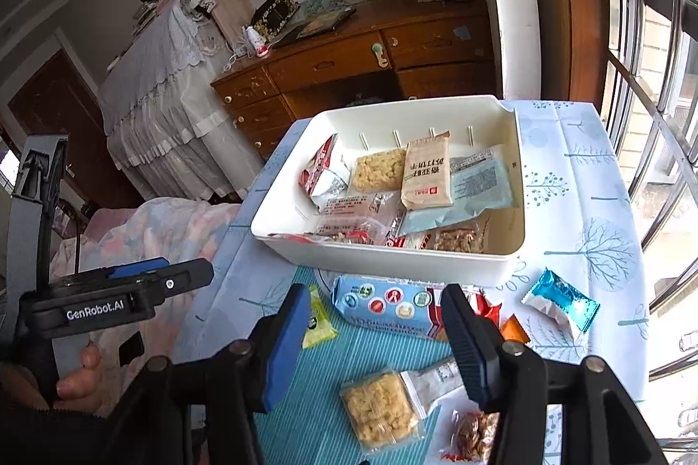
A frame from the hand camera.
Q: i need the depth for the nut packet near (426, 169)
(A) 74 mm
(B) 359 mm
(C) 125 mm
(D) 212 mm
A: B
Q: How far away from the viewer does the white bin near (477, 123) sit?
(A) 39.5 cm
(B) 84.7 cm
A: A
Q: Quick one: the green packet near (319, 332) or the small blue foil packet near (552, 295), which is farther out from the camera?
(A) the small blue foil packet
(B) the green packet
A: B
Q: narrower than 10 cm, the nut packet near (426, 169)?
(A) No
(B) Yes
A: B
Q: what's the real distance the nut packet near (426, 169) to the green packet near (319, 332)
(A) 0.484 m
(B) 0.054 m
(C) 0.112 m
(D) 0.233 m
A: D
